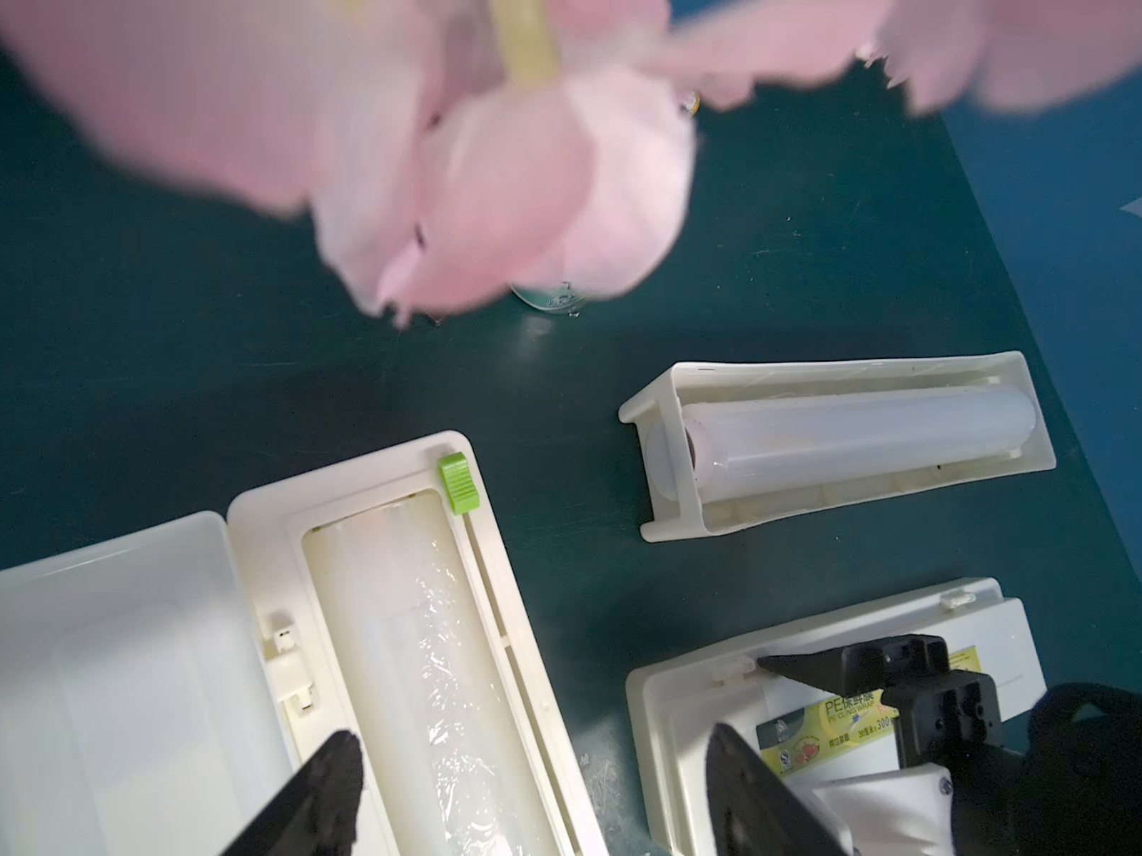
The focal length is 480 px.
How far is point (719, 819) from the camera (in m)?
0.087
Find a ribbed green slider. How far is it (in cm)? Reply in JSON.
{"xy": [457, 476], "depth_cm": 18.7}
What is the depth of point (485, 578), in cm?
19.5
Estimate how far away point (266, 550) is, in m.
0.171
